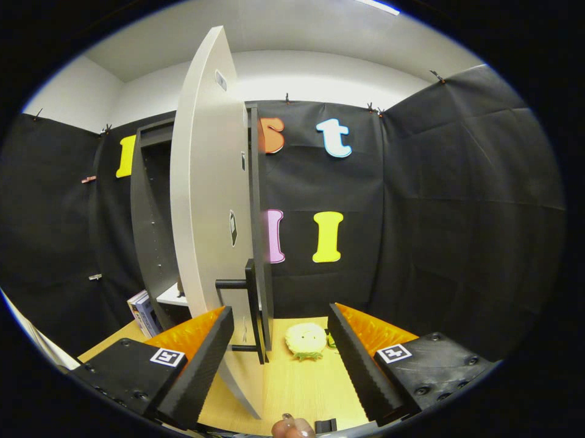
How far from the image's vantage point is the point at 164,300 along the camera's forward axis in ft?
1.61

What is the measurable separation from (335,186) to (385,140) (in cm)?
48.3

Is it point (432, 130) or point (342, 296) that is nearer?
point (432, 130)

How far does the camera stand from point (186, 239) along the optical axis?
0.15 meters

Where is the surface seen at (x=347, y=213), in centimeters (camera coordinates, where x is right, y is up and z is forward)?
(30.5, 3.4, 107.8)

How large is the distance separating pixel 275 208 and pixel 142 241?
0.67 meters

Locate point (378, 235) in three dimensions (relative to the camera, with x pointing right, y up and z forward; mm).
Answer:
(509, -109, 1107)

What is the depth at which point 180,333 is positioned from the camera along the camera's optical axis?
0.09 m

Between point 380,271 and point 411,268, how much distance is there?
253 mm

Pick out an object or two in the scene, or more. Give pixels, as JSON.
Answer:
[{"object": "bare light wooden tabletop", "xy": [306, 389]}]

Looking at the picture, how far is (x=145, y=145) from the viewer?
46.1 centimetres

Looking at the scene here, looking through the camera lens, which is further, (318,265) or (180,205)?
(318,265)

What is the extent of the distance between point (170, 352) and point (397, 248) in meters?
1.13

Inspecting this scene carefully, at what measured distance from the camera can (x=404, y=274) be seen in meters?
0.91

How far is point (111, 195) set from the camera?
31.99 inches

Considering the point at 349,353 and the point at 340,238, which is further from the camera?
the point at 340,238

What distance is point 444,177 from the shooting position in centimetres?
67.0

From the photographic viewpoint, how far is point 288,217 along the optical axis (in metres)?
1.04
